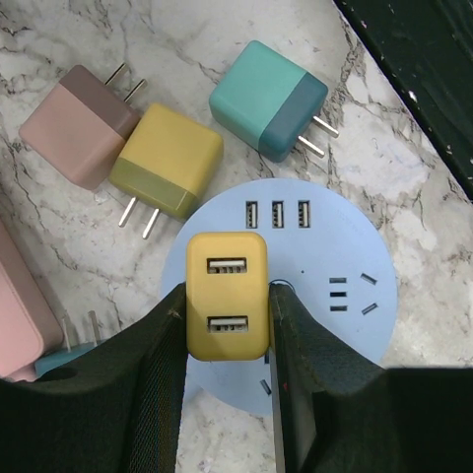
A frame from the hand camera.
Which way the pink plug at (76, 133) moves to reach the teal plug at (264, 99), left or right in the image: right.
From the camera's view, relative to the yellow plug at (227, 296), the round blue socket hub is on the right.
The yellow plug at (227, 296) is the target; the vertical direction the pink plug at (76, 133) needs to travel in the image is down.
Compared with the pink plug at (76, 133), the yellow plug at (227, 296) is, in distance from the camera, closer.
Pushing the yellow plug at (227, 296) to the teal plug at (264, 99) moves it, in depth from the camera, farther
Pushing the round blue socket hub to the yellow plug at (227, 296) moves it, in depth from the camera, closer
